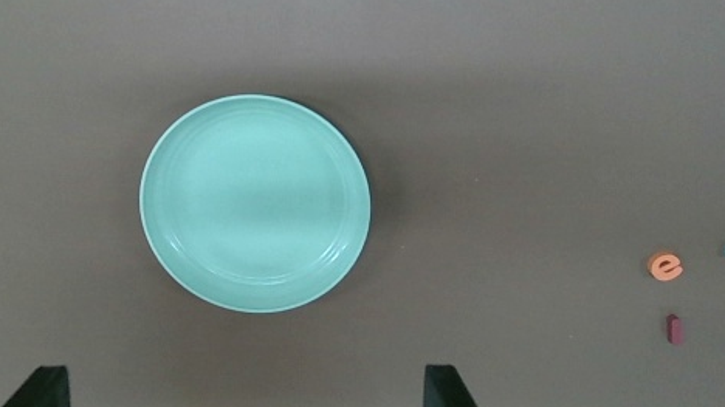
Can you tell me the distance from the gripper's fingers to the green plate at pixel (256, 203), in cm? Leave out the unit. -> 36.6
